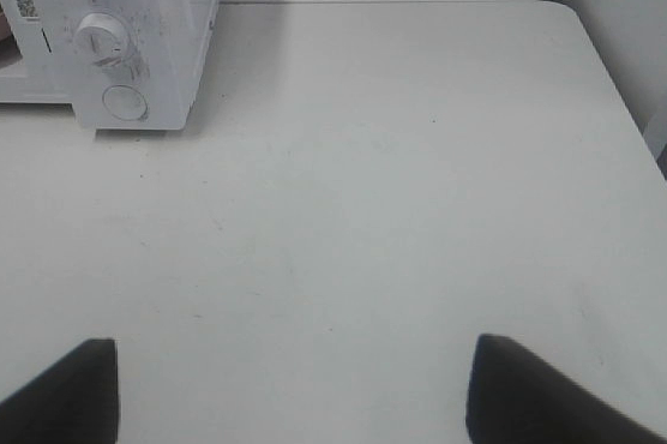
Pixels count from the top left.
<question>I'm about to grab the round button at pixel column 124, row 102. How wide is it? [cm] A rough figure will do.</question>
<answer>I'd say 3 centimeters.</answer>
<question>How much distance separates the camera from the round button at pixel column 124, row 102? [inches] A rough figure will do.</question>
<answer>The round button at pixel column 124, row 102 sits about 20 inches away.</answer>
